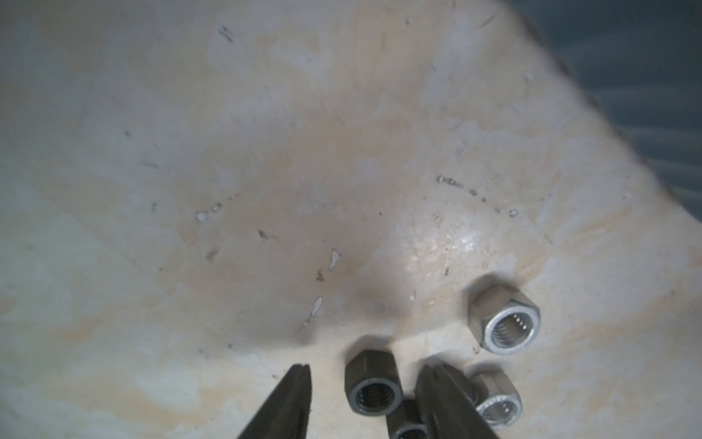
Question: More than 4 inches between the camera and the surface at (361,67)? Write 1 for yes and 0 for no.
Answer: 0

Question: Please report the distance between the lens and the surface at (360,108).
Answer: Depth: 3.0 inches.

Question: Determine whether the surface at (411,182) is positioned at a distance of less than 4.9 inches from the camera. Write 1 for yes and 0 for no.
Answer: 1

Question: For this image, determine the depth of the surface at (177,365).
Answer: It's 4.2 inches away.

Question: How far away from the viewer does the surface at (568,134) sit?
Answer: It's about 3.3 inches away.

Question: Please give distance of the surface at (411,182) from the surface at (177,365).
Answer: Roughly 4.8 inches in a straight line.

